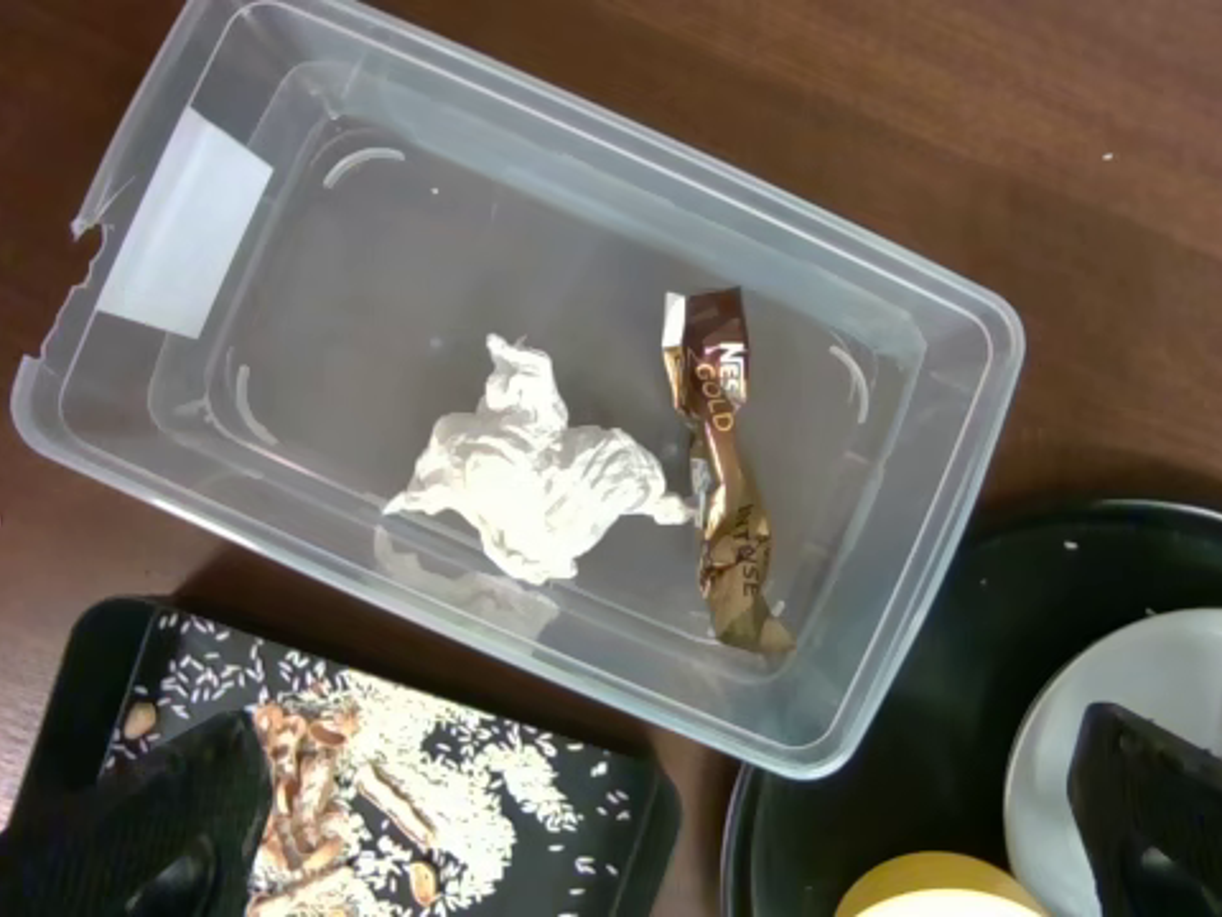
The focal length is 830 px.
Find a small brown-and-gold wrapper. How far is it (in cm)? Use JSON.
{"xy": [706, 329], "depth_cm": 34.6}
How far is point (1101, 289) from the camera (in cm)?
39.8
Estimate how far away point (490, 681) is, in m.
0.389
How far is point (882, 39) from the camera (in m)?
0.394
